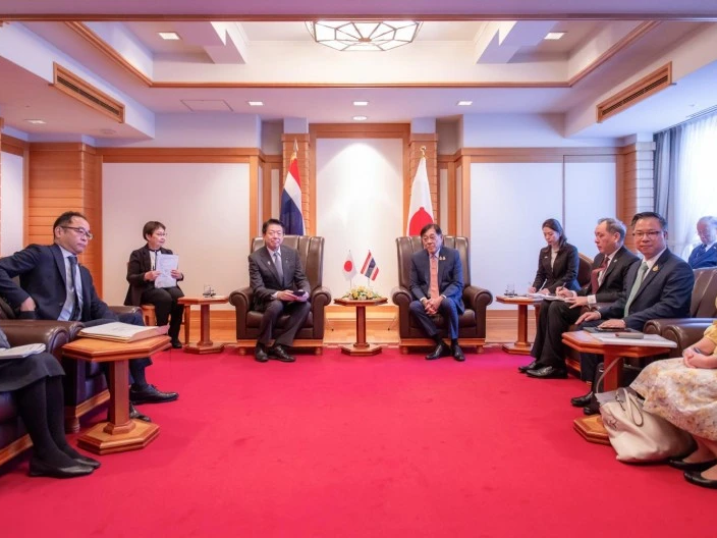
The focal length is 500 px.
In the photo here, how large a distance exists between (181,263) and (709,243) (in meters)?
6.23

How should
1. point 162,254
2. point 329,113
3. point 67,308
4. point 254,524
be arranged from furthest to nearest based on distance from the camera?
point 329,113
point 162,254
point 67,308
point 254,524

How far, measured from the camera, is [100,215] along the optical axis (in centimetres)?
685

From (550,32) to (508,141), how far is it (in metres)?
1.96

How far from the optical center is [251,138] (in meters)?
6.83

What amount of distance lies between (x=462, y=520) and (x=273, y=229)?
141 inches

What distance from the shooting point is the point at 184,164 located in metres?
6.86

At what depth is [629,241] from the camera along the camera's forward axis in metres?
6.65

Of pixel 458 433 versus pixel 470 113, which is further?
pixel 470 113

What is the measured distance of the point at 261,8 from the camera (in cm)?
325

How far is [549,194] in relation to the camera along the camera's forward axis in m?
6.84

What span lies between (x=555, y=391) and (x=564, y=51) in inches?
154

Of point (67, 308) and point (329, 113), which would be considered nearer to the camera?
point (67, 308)

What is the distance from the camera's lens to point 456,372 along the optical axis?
13.8 ft

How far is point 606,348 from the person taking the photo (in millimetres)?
2509

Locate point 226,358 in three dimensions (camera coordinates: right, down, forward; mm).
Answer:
(-1275, 862, 4815)

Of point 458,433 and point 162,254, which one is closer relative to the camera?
point 458,433

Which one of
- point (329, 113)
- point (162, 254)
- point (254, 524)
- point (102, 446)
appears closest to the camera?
point (254, 524)

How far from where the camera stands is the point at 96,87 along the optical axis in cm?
525

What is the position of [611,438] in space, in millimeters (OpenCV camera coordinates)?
(1268, 850, 2515)

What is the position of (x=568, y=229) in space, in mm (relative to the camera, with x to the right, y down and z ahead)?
(2877, -537, 6862)

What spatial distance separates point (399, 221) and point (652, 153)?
11.2 ft

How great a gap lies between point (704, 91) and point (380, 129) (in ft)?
12.8
